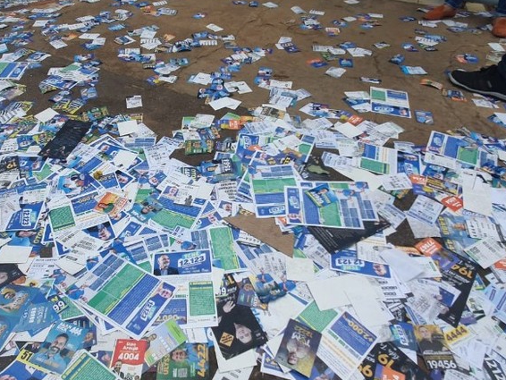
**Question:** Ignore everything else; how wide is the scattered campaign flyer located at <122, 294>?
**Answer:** Roughly 0.129 meters.

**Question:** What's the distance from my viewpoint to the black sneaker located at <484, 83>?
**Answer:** Roughly 1.599 meters.

